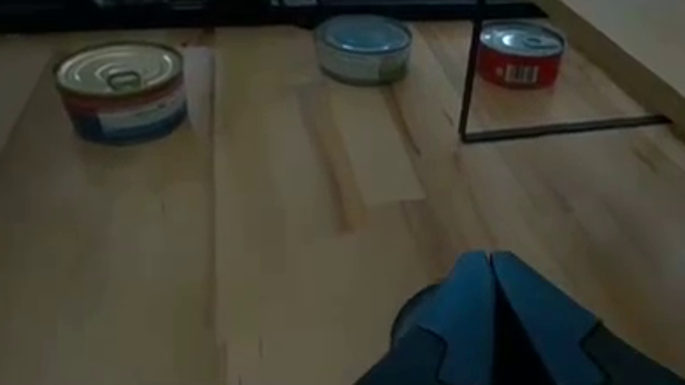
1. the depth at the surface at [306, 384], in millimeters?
273 mm.
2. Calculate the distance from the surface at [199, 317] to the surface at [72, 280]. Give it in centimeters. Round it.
7 cm.
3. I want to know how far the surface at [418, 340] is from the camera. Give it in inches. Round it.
3 in.
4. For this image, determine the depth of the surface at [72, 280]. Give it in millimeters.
328 mm.
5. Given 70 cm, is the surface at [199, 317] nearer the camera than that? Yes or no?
Yes.
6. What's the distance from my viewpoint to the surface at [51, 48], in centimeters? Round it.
56 cm.
